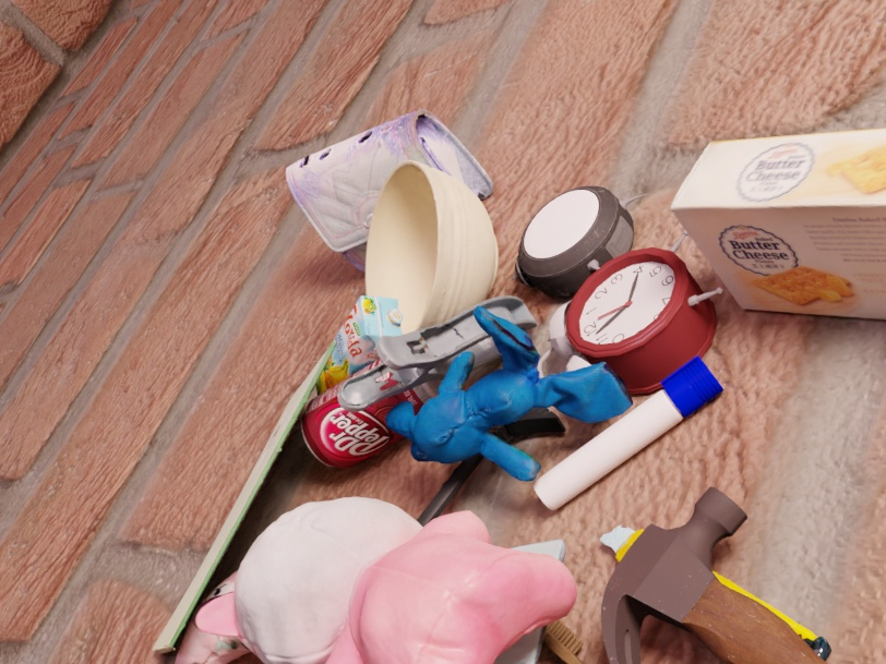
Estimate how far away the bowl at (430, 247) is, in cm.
82.1
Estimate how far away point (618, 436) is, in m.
0.627
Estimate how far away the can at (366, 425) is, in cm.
78.8
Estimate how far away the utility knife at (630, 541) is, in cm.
54.6
